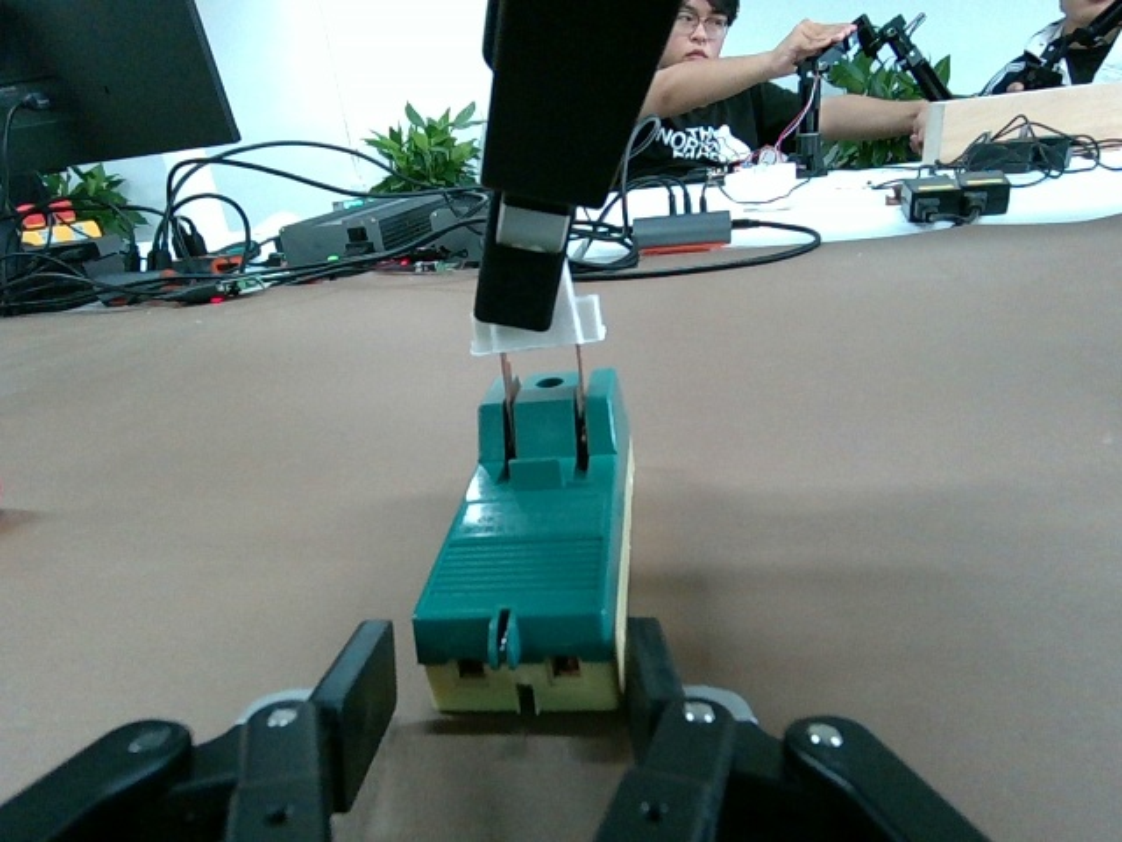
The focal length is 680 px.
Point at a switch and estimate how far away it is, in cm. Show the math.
Position in the image: (535, 562)
Edges: (445, 537), (629, 544)
Apparent size = sqrt((629 - 445)^2 + (544 - 537)^2) = 184 px
Actual size: about 4.7 cm
Distance from the camera = focal length * actual size / apparent size = 680 * 4.7 / 184 = 17.4 cm
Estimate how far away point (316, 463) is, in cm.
29.4
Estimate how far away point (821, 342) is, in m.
0.362
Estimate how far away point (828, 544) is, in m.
0.201
